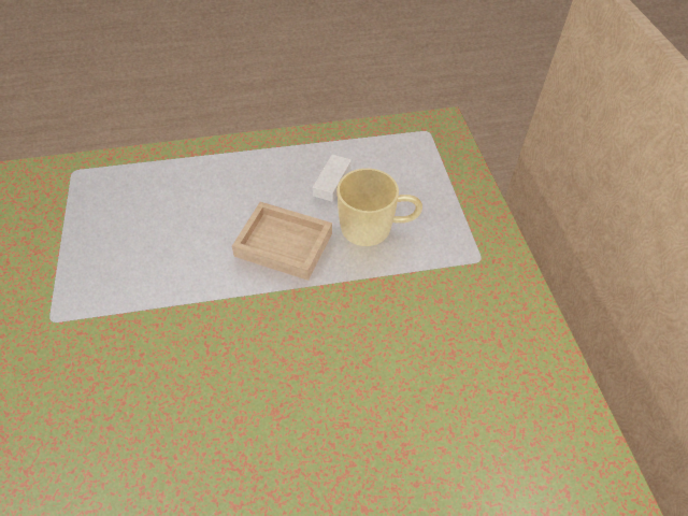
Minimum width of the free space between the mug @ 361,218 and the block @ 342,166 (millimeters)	30
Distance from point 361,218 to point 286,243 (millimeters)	119
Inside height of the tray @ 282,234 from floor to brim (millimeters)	15
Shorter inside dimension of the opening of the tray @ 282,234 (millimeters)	73
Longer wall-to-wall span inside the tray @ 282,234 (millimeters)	97
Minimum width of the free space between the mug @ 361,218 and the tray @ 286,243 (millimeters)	11
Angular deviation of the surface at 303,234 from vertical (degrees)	90
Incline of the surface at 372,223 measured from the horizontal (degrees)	88
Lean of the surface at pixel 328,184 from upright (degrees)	90
